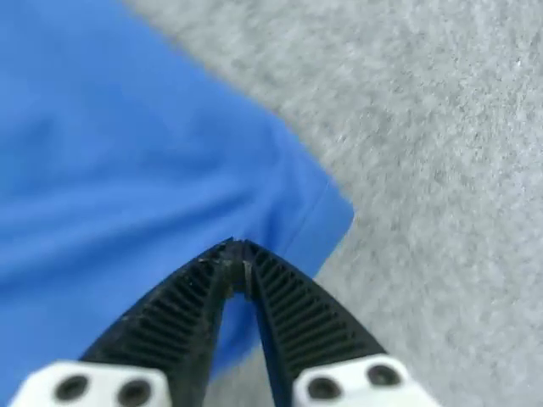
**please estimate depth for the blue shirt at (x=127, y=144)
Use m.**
0.144

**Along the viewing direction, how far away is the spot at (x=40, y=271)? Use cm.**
13.7

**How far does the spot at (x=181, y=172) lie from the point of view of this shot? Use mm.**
150

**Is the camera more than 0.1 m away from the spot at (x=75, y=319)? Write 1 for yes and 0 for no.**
1

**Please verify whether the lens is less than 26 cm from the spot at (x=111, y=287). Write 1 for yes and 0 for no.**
1

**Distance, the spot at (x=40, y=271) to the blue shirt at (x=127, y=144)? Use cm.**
5.4

